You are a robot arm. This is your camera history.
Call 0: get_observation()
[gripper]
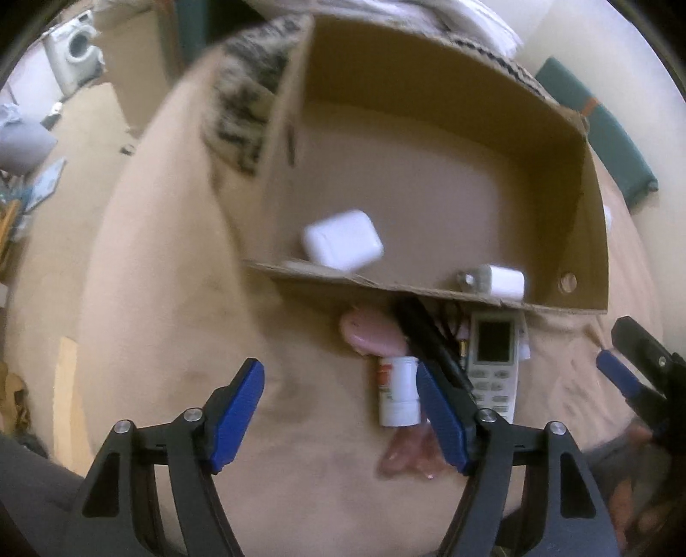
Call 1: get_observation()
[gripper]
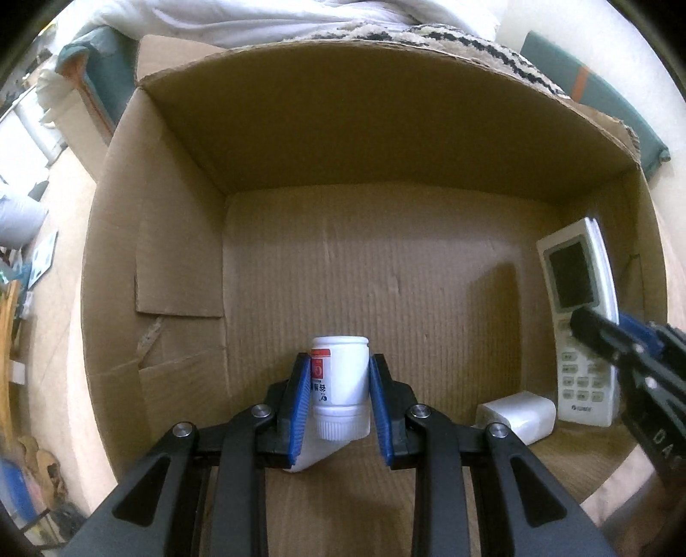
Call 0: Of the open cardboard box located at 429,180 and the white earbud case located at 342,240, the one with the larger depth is the open cardboard box.
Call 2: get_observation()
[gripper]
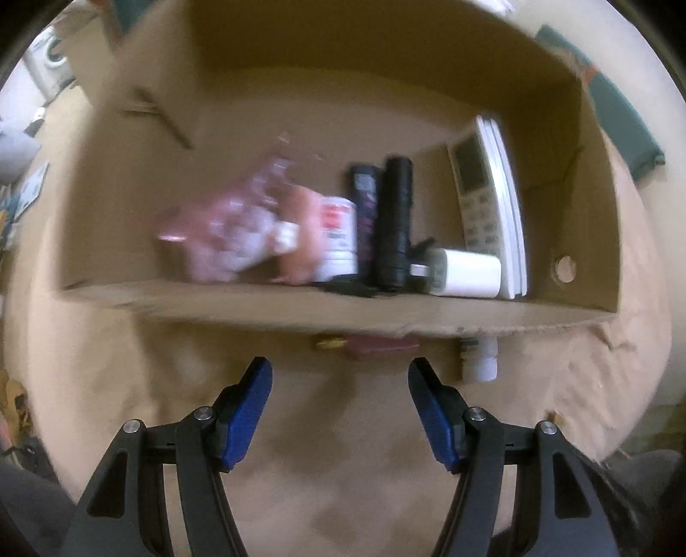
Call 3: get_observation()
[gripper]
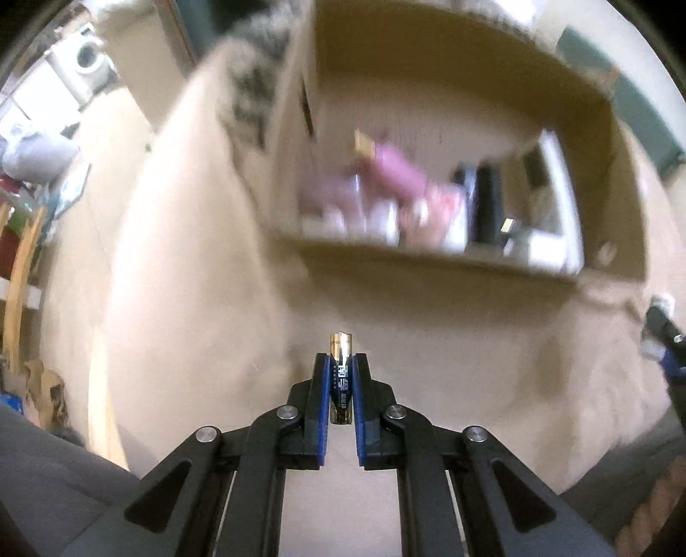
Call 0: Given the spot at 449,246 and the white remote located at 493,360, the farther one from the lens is the spot at 449,246.
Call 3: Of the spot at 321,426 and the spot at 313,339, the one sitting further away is the spot at 313,339.
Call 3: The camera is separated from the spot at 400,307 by 17.3 cm.
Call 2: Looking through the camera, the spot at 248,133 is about 15.1 cm away.
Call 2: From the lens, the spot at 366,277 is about 15.3 cm away.
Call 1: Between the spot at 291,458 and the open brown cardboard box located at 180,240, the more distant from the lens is the open brown cardboard box located at 180,240.
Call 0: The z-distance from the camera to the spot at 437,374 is 9.7 cm.
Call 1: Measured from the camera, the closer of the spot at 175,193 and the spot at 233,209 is the spot at 175,193.
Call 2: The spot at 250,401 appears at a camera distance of 8.6 cm.
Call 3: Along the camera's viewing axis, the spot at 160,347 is 15.7 cm out.
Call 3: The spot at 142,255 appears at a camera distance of 17.6 cm.
